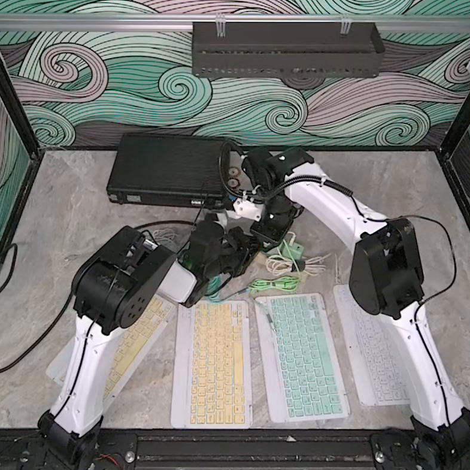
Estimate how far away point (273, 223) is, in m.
0.857
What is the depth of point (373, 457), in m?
0.748
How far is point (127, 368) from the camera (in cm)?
84.7
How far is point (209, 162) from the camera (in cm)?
112.7
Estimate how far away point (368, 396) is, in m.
0.814
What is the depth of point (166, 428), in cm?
78.5
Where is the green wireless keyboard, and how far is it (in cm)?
(305, 379), 83.2 cm
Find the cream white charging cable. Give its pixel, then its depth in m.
(287, 266), 0.927 m
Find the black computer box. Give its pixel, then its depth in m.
(205, 162), 1.124 m
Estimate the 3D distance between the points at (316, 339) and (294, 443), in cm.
19.5
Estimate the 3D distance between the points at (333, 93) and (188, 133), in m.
0.412
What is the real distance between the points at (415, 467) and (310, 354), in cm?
24.5
